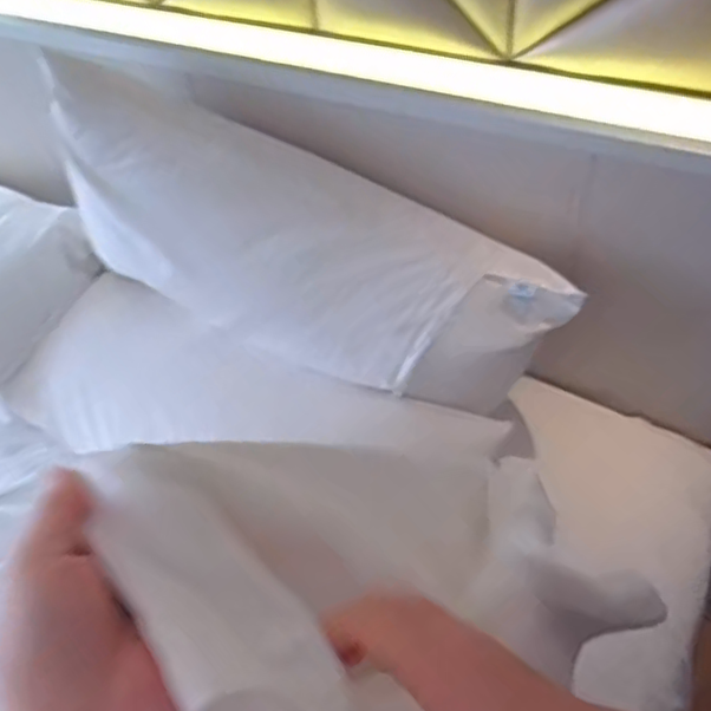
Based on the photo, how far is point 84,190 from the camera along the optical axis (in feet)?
3.416

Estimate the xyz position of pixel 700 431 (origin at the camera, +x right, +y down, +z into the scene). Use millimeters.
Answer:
(570, 126, 1208)

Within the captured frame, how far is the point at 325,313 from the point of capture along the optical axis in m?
0.951

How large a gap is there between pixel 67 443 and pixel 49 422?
6.5 cm

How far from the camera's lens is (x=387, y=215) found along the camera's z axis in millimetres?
958

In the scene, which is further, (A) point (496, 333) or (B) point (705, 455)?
(B) point (705, 455)

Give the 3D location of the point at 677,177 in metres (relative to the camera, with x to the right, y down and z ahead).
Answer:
(0.382, -0.211, 0.870)

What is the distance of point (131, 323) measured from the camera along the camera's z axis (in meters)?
1.047

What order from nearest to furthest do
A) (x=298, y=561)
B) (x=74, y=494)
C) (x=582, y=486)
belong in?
(x=74, y=494), (x=298, y=561), (x=582, y=486)

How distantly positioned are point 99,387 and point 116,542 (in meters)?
0.818

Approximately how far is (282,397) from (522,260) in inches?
14.38

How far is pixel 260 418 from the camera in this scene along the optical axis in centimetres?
98.6

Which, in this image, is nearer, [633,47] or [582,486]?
[633,47]

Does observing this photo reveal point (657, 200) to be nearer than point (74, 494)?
No

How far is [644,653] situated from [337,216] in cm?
67.4

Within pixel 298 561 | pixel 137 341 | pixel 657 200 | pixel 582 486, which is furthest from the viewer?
pixel 582 486

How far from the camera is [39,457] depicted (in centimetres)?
112.9

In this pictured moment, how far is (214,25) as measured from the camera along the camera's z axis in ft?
3.765

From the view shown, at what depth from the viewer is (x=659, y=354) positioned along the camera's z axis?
1.145 meters

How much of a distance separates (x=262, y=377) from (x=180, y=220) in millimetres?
231

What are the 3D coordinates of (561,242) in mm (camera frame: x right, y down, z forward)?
(301, -165, 1068)

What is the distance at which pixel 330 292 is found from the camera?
94.1 cm

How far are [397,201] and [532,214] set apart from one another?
20.8cm
